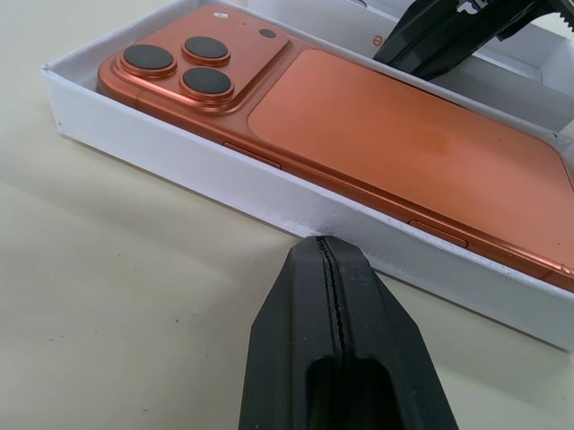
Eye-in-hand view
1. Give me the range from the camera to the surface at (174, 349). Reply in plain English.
The surface at (174, 349) is at a depth of 0.082 m.
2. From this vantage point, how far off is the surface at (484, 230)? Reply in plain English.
The image puts the surface at (484, 230) at a depth of 0.091 m.
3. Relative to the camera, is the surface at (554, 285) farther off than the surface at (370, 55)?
No
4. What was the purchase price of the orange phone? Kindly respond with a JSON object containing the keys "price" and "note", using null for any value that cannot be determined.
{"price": null, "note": "The purchase price of the phone cannot be determined from the photo."}
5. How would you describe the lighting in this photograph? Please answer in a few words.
Bright and fairly even
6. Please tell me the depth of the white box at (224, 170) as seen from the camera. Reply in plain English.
From where the picture was taken, the white box at (224, 170) is about 0.094 m away.
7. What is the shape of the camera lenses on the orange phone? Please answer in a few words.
Round, like circular discs
